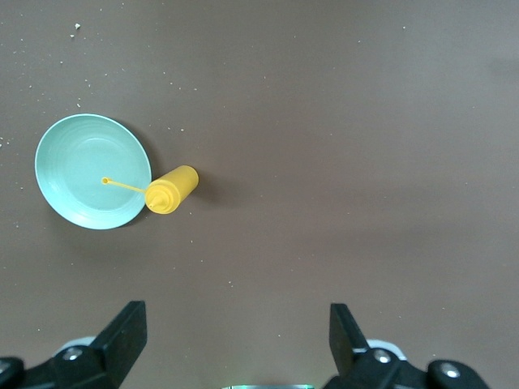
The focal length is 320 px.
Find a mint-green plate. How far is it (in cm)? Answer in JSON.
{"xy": [87, 147], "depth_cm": 53.7}
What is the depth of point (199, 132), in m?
0.54
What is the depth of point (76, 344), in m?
0.11
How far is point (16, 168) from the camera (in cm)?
55.3
